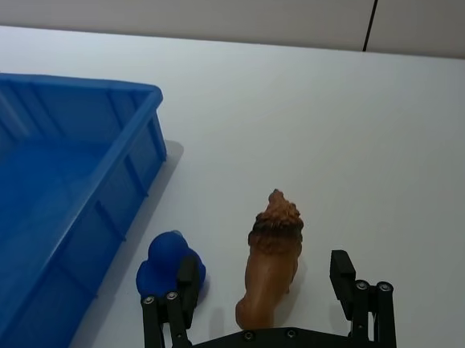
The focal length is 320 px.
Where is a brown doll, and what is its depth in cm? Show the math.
Position in the image: (271, 259)
Opposite edges: (248, 257), (297, 266)
Apparent size = sqrt((297 - 248)^2 + (266 - 257)^2) = 50 px
Real size: about 3.1 cm
Distance from the camera = focal length * real size / apparent size = 320 * 3.1 / 50 = 19.8 cm
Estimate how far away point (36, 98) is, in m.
0.295
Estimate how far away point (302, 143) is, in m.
0.339
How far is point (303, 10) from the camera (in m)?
0.442
